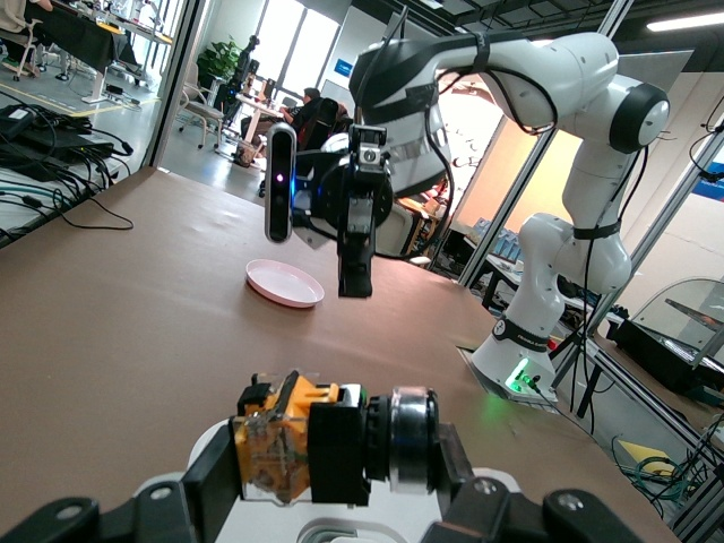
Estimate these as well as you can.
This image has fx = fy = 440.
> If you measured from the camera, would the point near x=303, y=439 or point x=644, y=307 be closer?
the point near x=303, y=439
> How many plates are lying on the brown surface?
Just one.
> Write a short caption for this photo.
A white robot arm reaches over a brown work surface in a busy workshop or lab.
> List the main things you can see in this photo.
A white robot arm, a pink plate, a brown tabletop, tangled black cables, metal frame posts, office chairs, desks and a plant.
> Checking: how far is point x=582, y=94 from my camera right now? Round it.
61 cm
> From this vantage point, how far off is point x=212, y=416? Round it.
56 cm
